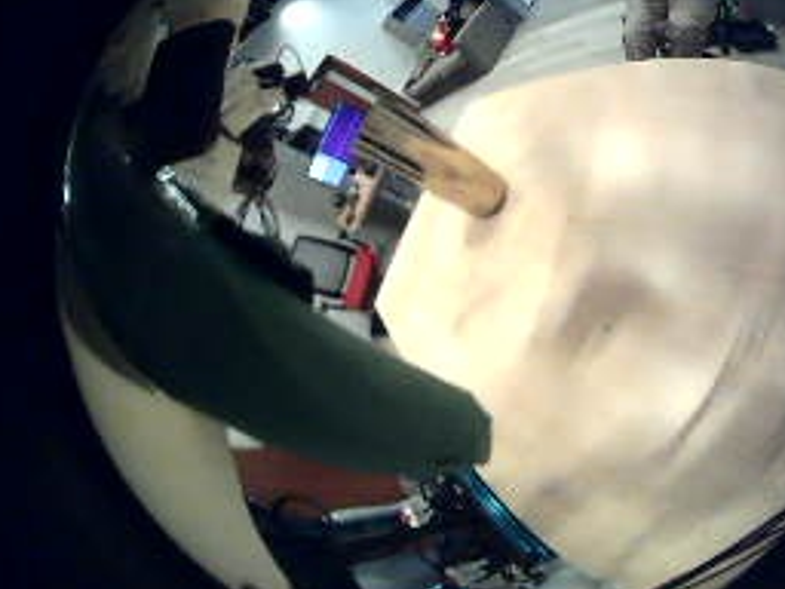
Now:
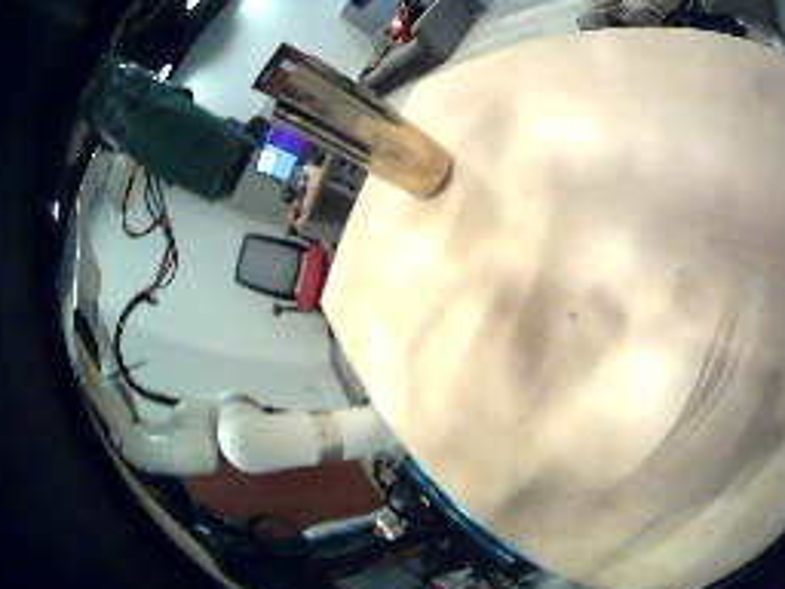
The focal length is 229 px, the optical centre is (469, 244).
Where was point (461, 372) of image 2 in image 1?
[508, 373]
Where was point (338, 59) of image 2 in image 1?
[384, 72]
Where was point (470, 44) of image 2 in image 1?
[511, 55]
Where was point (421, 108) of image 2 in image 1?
[474, 133]
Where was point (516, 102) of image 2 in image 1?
[564, 130]
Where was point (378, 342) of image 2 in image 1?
[431, 342]
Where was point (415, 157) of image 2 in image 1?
[471, 180]
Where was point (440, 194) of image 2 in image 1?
[494, 215]
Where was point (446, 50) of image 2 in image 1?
[488, 62]
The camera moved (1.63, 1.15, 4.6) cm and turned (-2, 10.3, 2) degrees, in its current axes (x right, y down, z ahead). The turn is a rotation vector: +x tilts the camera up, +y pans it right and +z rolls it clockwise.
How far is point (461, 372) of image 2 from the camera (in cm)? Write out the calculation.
Match in image 1: (508, 373)
Lens distortion: too large to triangulate
Estimated depth ≈ 25.9 cm
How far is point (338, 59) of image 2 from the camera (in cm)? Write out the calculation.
Match in image 1: (384, 72)
Lens distortion: too large to triangulate
Estimated depth ≈ 265.9 cm
